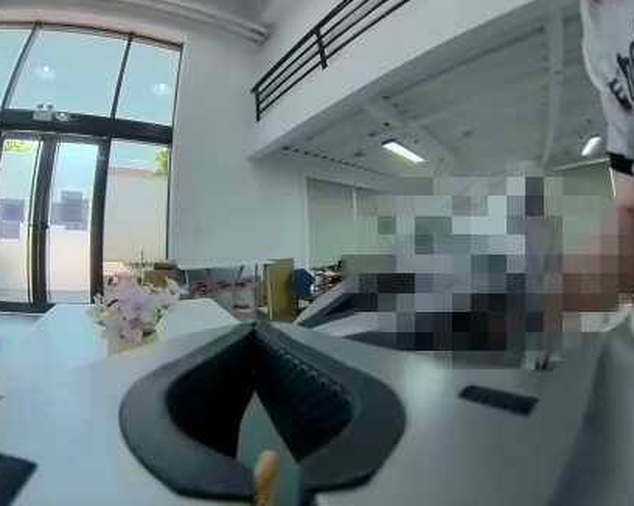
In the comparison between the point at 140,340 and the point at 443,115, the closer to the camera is the point at 140,340.
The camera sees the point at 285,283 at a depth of 3.7 m.
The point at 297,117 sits 2.5 m from the camera.
